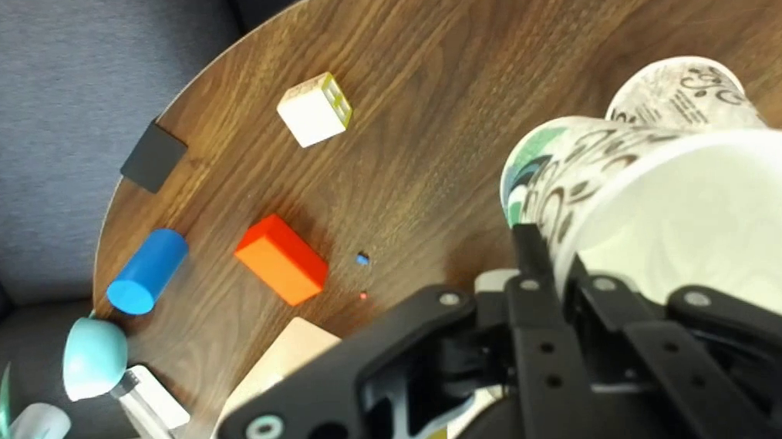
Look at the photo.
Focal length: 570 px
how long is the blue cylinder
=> 6.5 centimeters
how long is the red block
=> 6.7 centimeters
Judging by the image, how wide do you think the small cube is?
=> 3.9 centimeters
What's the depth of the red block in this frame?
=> 38.9 centimeters
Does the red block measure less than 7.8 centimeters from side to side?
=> Yes
